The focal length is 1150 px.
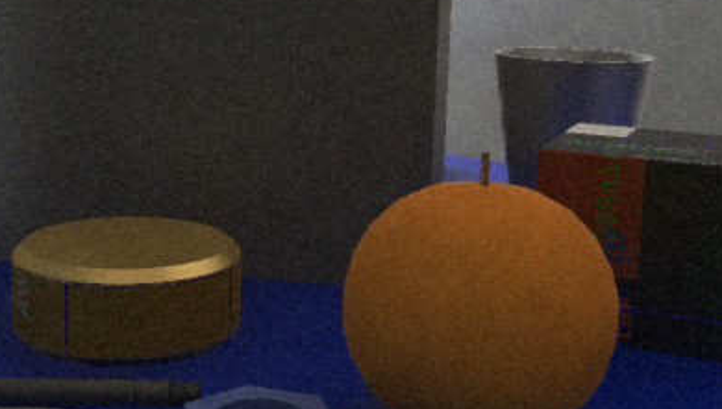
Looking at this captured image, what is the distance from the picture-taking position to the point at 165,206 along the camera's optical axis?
507 millimetres

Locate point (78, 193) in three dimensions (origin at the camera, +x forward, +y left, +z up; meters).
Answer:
(0.510, 0.126, 0.005)

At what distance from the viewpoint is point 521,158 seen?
2.145 feet

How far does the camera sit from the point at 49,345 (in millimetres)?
400

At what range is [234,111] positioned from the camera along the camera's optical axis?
1.625 ft

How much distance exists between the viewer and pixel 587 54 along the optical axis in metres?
0.699

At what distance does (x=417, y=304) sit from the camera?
0.321 metres

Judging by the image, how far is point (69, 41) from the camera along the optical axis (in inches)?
19.51

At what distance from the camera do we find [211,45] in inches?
19.28

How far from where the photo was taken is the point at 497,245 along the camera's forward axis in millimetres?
322
